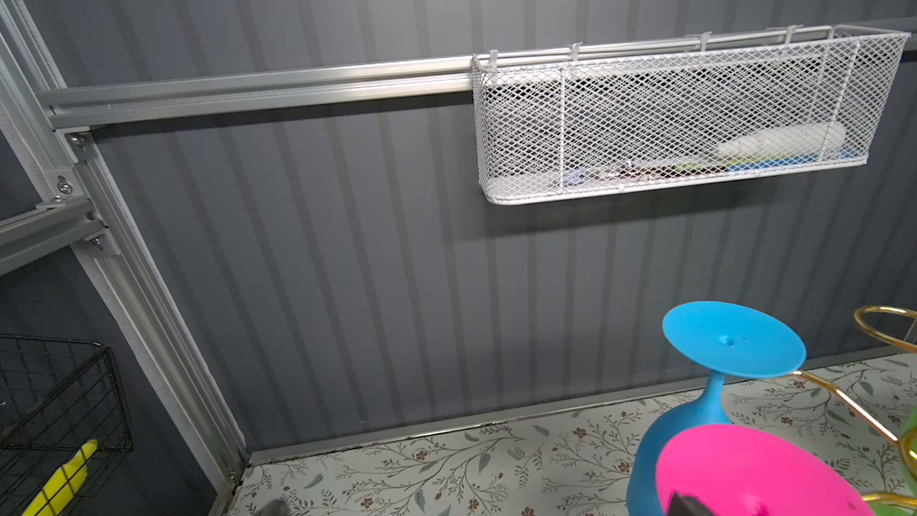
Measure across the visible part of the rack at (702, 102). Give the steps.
Real span ~ 15.8 cm
Opposite edges: (688, 37), (700, 182)
Apparent span = sqrt((700 - 688)**2 + (182 - 37)**2) = 145 px
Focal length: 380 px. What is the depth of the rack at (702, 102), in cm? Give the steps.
Depth = focal length * real span / apparent span = 380 * 15.8 / 145 = 41.4 cm
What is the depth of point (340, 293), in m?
0.519
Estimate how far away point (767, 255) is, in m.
0.577
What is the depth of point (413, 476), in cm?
53.1
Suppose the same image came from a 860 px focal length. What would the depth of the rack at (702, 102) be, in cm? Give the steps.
Depth = focal length * real span / apparent span = 860 * 15.8 / 145 = 93.7 cm
